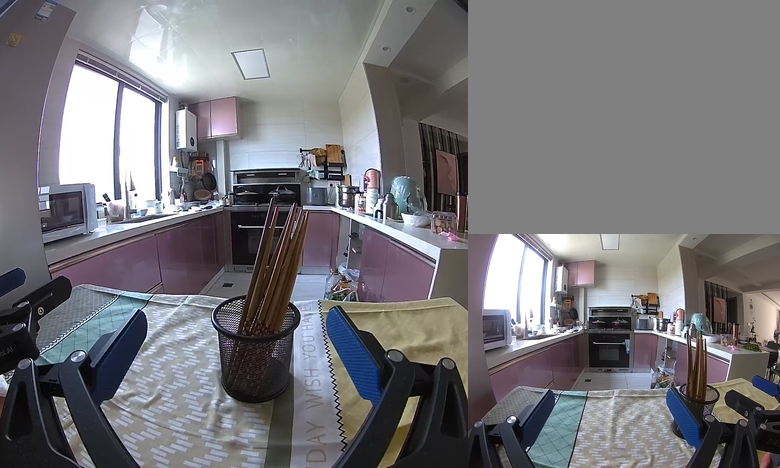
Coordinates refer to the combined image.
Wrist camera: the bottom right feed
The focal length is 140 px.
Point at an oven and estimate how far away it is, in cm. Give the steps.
Pixel: (609, 350)
Opposite edges: (586, 350), (633, 351)
Apparent size = √((633 − 586)² + (351 − 350)²) = 47 px
Actual size ≈ 87.3 cm
Distance from the camera = focal length × actual size / apparent size = 140 × 87.3 / 47 = 260.0 cm
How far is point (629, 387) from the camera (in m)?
2.018
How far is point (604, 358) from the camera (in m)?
2.605
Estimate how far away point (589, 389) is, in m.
1.987
